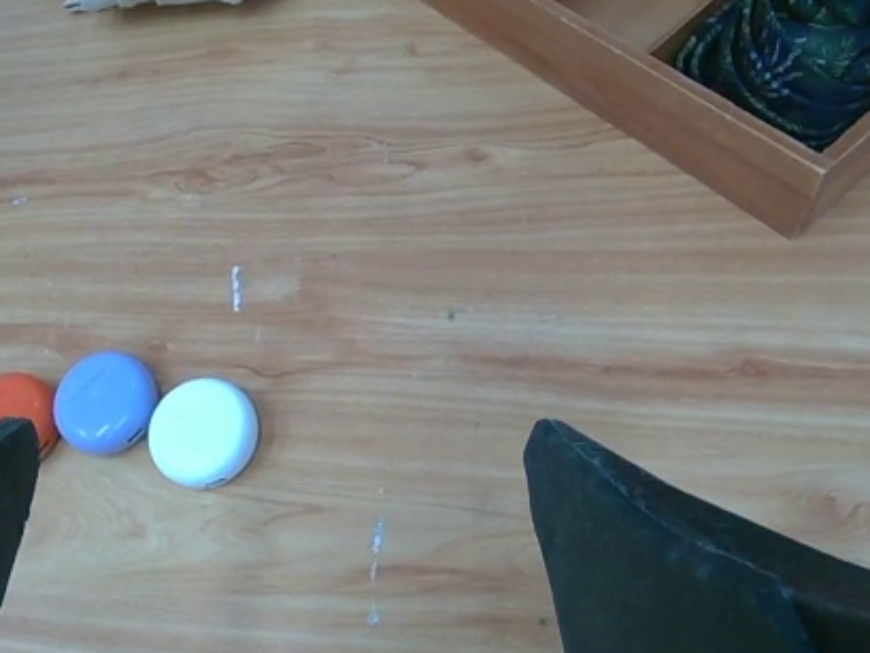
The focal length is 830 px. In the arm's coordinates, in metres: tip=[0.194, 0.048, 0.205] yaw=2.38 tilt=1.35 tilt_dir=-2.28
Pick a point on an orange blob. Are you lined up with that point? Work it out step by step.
Orange blob: at (15, 394)
Going straight down, the gripper lands at: (425, 613)
Gap right in the picture ~ -0.184 m
Gap up in the picture ~ 0.103 m
Picture right, in the arm's axes = (cos(yaw), sin(yaw)) = (cos(2.38), sin(2.38)) = (-0.724, 0.690)
Picture up, in the arm's axes = (-sin(yaw), cos(yaw)) = (-0.690, -0.724)
Move = gap right * picture right + gap up * picture up = -0.184 * (-0.724, 0.690) + 0.103 * (-0.690, -0.724) = (0.062, -0.202) m
New position = tip + move = (0.194, 0.048) + (0.062, -0.202) = (0.256, -0.154) m
Length of the move = sqrt(0.062**2 + (-0.202)**2) = 0.211 m
Lined up (within 0.02 m)? 0.211 >= 0.02, so no
